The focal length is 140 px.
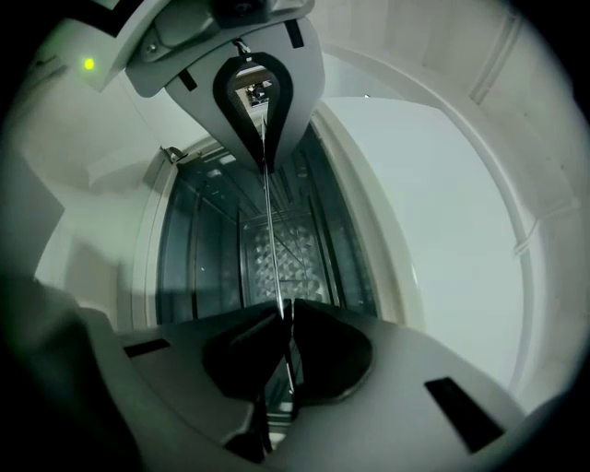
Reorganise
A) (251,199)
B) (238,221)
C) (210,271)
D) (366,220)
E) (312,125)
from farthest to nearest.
1. (238,221)
2. (251,199)
3. (210,271)
4. (312,125)
5. (366,220)

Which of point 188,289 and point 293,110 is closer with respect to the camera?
point 293,110

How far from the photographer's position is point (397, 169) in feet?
1.26

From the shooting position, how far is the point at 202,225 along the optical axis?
229 millimetres

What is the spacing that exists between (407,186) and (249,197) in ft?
1.54

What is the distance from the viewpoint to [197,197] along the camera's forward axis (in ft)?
0.74

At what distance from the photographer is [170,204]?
153 mm

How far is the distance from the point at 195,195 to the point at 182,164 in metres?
0.07

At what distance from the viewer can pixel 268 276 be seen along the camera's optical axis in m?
0.32

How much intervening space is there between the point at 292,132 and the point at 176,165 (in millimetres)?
204

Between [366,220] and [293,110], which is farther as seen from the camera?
[366,220]

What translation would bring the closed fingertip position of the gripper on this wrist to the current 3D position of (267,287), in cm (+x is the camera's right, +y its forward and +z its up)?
(-6.0, 20.6, -7.8)

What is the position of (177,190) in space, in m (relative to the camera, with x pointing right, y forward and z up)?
(-0.182, 0.170, 0.064)

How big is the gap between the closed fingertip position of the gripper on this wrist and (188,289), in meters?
0.16

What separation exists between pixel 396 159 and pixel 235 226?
0.57 metres

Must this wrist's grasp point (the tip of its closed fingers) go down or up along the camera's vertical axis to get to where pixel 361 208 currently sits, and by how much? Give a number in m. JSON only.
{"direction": "up", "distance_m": 0.069}

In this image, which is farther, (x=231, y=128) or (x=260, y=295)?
(x=260, y=295)

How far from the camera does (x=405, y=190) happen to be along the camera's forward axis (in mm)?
360

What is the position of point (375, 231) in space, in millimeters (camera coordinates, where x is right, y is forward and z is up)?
(52, 84, 0)

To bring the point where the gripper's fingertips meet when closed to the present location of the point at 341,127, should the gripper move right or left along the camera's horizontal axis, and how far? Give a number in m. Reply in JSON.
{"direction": "right", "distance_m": 0.053}

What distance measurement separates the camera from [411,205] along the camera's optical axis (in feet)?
1.13

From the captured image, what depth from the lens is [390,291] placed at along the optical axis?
7.2 cm

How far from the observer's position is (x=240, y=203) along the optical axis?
0.975ft

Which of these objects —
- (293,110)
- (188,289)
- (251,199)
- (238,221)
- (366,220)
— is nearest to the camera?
(293,110)

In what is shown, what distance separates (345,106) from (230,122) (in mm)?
735

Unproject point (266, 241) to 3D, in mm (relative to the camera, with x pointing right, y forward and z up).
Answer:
(-76, 355, -26)
